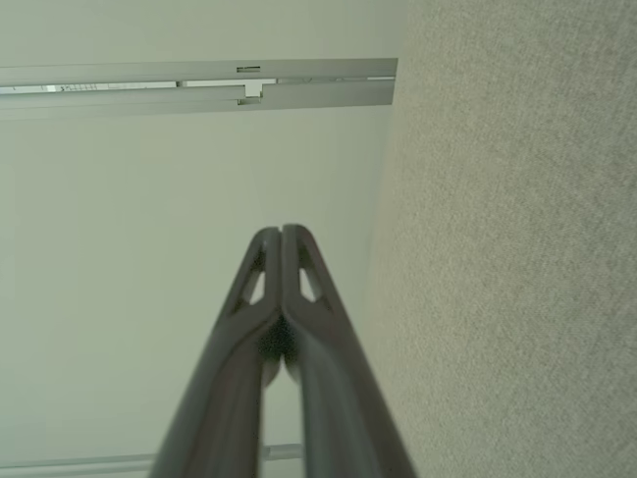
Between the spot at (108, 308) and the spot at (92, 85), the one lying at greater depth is the spot at (108, 308).
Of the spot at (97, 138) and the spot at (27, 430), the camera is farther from the spot at (27, 430).
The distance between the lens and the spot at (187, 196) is 0.787 m.
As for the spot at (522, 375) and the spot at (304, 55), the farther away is the spot at (304, 55).
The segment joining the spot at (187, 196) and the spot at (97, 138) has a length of 0.169 m.
